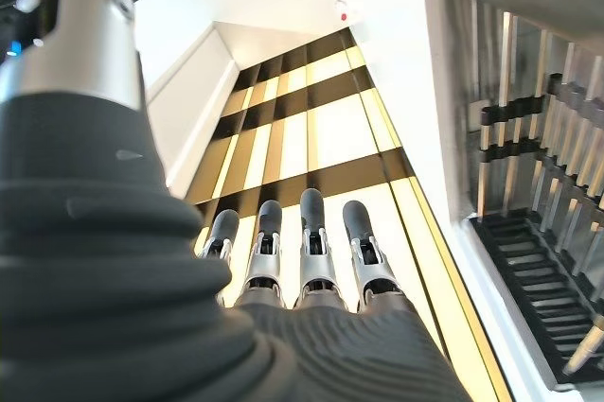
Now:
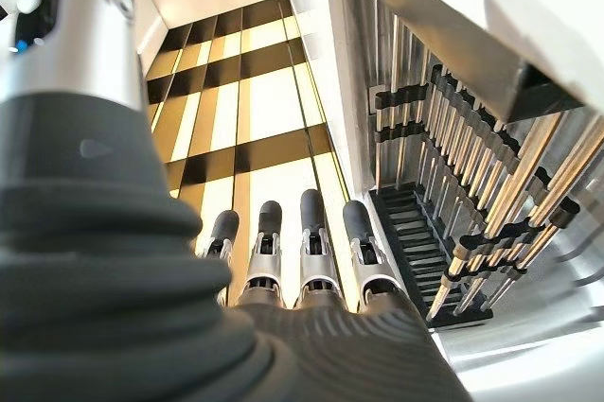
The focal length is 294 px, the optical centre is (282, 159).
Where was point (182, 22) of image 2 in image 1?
[252, 63]
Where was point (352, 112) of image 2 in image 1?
[449, 130]
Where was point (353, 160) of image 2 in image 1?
[449, 183]
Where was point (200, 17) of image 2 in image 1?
[267, 57]
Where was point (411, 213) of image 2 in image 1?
[525, 244]
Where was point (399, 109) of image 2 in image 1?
[510, 124]
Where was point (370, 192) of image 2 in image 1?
[471, 220]
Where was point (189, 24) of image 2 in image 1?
[258, 64]
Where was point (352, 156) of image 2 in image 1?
[448, 179]
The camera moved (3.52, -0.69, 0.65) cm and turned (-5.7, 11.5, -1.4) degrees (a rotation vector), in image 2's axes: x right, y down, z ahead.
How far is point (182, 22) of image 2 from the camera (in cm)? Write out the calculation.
Match in image 1: (252, 63)
Lens distortion: small
Without the rotation = (252, 63) rotated by (5.7, -11.5, 1.4) degrees = (191, 23)
Parallax in x = 191 - 182 = 9 px, too small to triangulate
Depth ≈ 192.0 cm
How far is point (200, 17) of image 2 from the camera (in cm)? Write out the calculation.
Match in image 1: (267, 57)
Lens distortion: small
Without the rotation = (267, 57) rotated by (5.7, -11.5, 1.4) degrees = (208, 18)
Parallax in x = 208 - 200 = 8 px, too small to triangulate
Depth ≈ 189.8 cm
